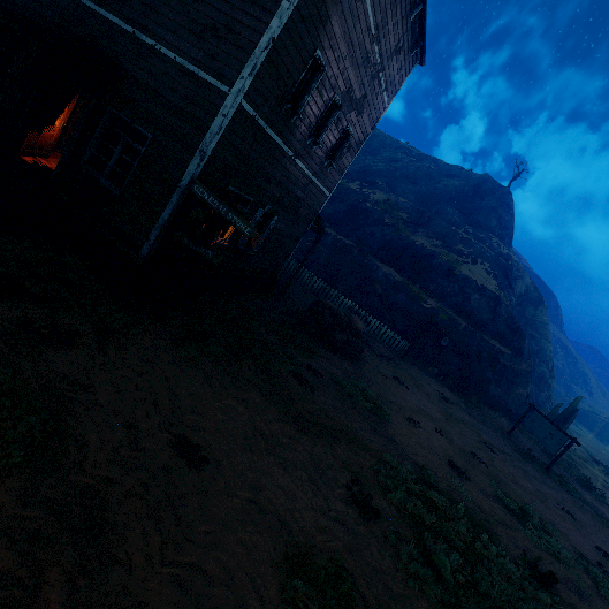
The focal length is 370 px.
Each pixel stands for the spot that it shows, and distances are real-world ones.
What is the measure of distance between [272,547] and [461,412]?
1596 cm

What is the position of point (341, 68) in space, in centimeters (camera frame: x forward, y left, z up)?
(999, -103, 646)

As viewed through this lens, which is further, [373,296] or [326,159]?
[373,296]

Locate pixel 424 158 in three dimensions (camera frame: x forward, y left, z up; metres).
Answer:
(53.11, -17.55, 21.34)

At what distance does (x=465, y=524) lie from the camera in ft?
28.0

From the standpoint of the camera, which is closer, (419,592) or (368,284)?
(419,592)

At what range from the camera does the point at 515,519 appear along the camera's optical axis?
10665mm

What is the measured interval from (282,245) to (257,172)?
4.71 meters

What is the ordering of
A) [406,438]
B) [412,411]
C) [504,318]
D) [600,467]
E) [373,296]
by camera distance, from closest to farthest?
[406,438] → [412,411] → [373,296] → [504,318] → [600,467]

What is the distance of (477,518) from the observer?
30.5 feet

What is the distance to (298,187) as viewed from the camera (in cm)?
1234

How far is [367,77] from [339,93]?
1.60 meters

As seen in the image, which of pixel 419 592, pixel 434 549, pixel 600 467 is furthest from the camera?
pixel 600 467

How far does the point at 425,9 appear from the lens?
446 inches

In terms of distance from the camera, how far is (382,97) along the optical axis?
13.4m

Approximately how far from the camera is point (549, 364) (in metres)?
42.5

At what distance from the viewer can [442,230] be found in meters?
36.2

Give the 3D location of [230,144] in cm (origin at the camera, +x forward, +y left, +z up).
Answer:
(830, 165, 361)

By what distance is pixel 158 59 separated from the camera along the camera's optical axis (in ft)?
26.4

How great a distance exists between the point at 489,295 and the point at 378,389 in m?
18.8

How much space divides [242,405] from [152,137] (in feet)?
20.1

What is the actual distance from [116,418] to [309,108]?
28.9ft

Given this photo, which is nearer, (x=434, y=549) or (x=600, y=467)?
(x=434, y=549)
